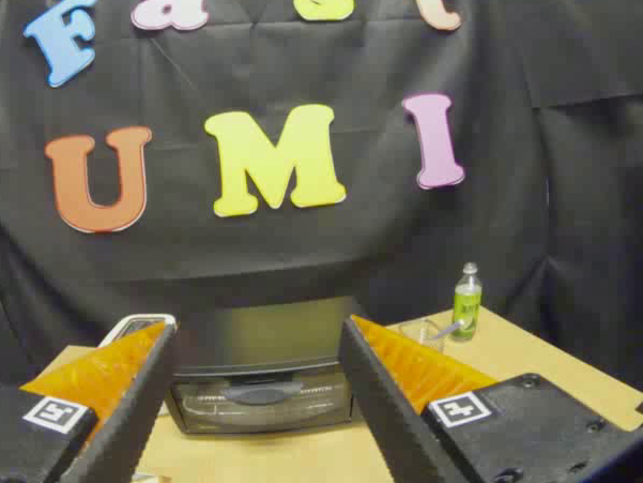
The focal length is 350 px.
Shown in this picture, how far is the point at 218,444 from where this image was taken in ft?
1.555

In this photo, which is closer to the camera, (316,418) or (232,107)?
(316,418)

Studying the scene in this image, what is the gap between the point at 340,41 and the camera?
34.54 inches

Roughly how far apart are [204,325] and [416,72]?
96.3 cm

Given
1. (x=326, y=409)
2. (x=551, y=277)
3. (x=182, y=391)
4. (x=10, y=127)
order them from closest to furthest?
(x=182, y=391) < (x=326, y=409) < (x=10, y=127) < (x=551, y=277)

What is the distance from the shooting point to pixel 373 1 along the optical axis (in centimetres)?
88.0

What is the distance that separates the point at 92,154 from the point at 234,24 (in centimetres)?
60.0

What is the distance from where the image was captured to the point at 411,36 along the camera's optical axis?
90.9 centimetres

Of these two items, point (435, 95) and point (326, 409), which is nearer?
point (326, 409)

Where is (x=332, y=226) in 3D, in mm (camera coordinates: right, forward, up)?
(29, 919, 44)

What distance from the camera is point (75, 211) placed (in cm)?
76.7

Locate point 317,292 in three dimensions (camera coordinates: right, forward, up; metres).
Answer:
(-0.008, 0.934, -0.158)

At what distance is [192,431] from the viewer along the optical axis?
47.5 cm

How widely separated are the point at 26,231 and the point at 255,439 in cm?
85.2

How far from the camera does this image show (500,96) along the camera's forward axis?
968mm

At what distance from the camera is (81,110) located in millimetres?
746

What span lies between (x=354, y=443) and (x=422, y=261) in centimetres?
63.3
